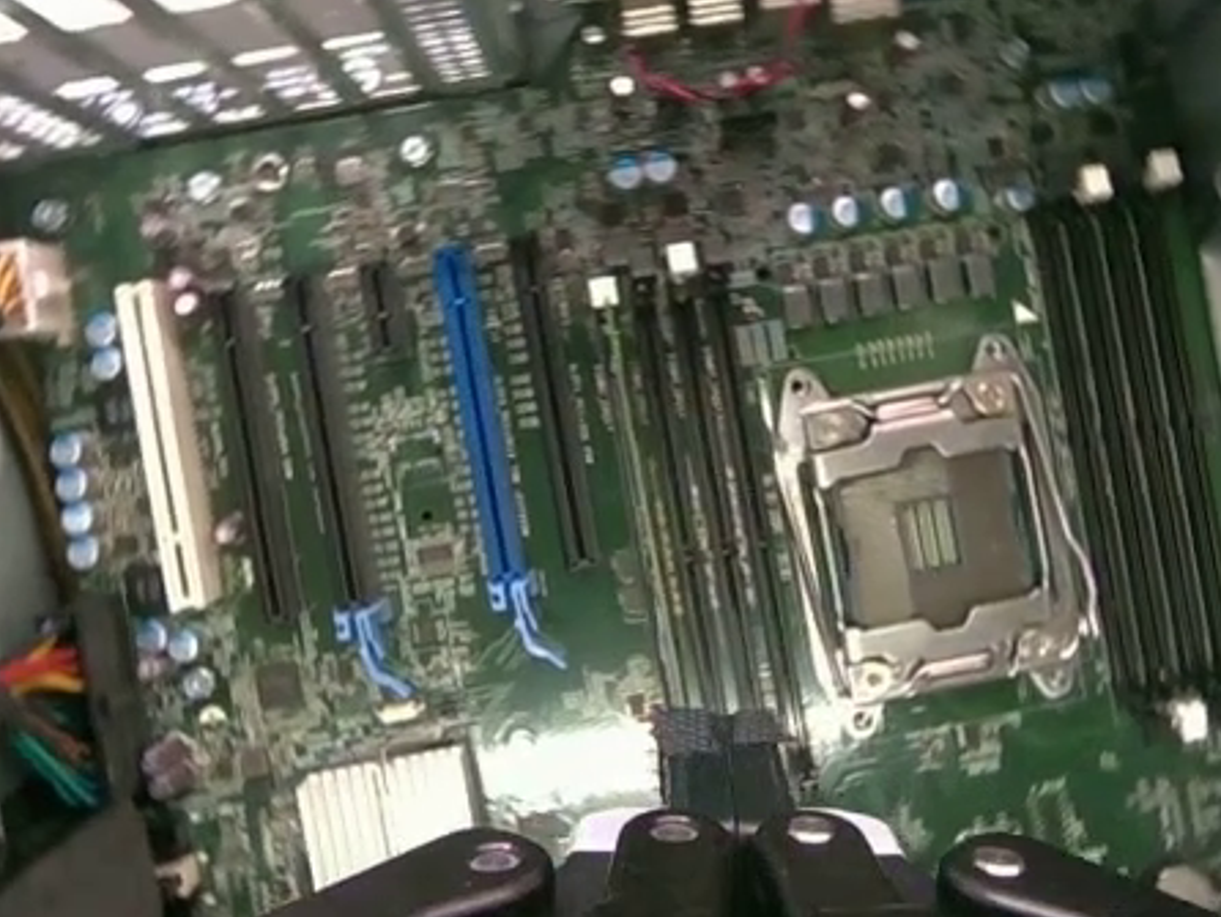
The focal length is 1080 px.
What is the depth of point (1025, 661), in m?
0.296
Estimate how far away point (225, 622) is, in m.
0.290
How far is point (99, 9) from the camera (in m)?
0.201
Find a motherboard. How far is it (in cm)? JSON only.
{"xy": [507, 428], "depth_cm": 29.6}
